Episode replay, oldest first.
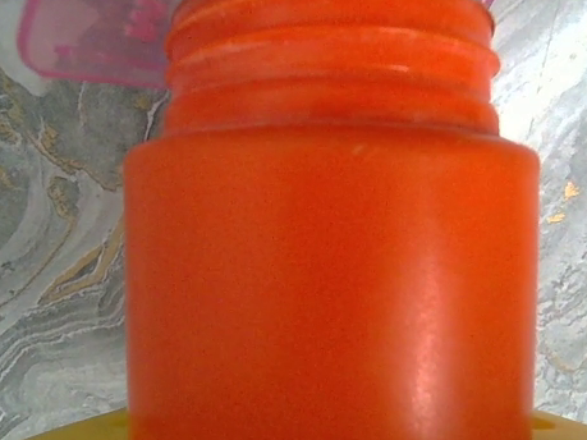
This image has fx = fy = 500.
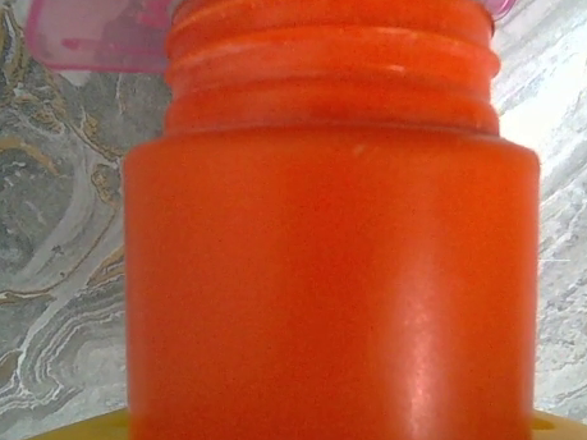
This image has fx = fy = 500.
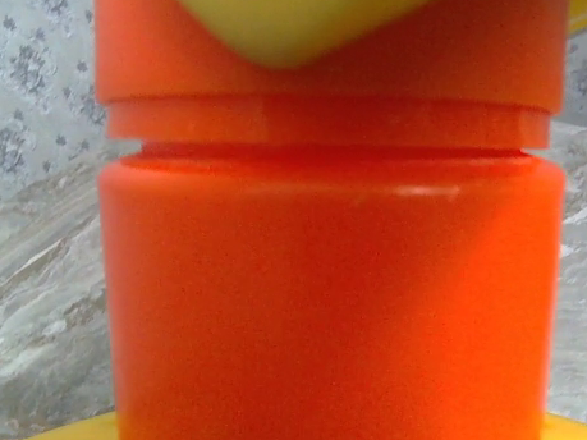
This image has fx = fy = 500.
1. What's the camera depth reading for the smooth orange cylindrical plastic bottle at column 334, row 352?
The depth is 4.4 cm.
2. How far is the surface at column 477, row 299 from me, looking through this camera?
About 4.5 cm.
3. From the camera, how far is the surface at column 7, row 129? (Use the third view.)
About 53.5 cm.
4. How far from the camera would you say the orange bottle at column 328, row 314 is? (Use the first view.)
I'd say 5.1 cm.
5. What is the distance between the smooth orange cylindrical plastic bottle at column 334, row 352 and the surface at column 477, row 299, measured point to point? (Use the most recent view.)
About 1.4 cm.
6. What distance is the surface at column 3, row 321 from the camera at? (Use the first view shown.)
That's 12.4 cm.
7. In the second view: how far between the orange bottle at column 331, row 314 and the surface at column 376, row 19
Approximately 3.3 cm.
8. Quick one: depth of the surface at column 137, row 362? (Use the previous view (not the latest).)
It's roughly 6.4 cm from the lens.
